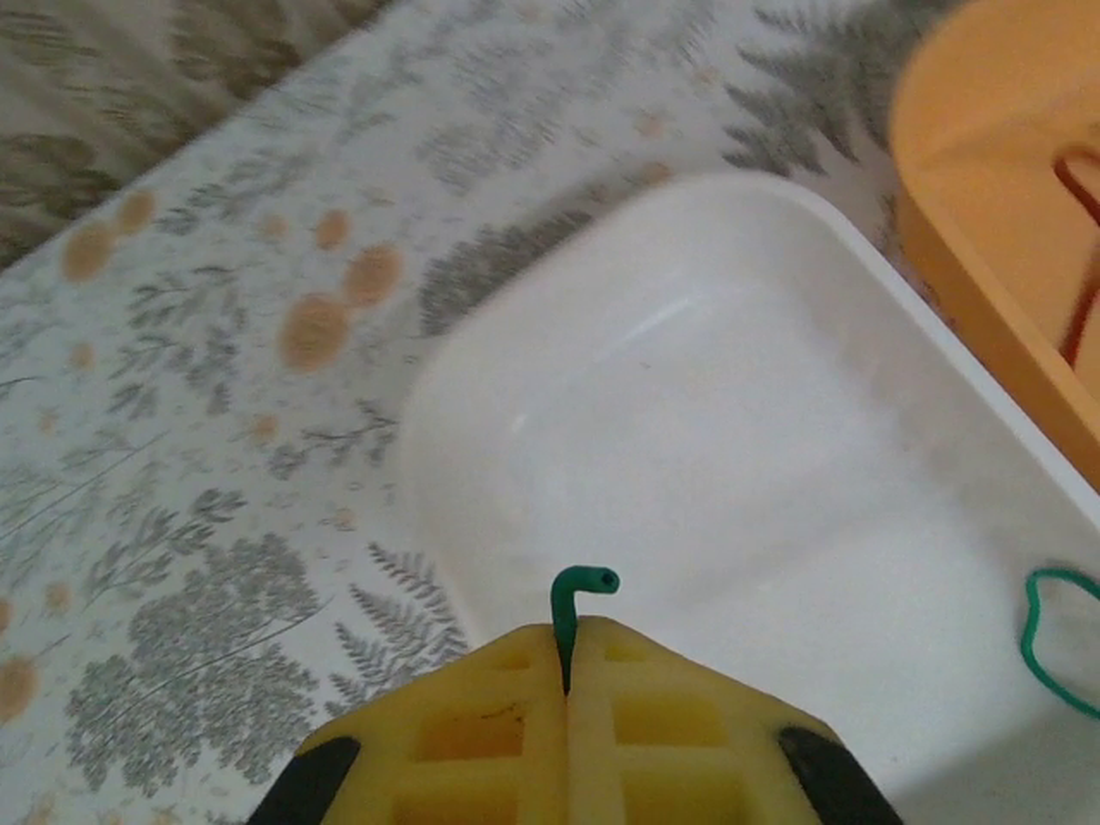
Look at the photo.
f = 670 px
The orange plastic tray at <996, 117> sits 234 mm from the camera.
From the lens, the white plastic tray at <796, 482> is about 242 mm away.
